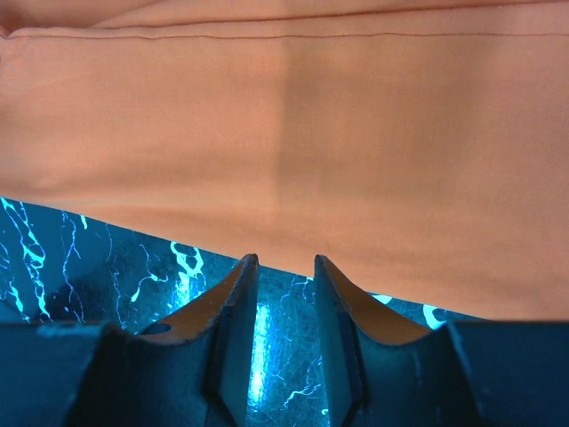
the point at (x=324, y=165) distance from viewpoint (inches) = 7
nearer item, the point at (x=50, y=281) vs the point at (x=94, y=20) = point at (x=94, y=20)
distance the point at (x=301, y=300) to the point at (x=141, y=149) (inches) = 6
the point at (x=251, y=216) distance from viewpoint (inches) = 8
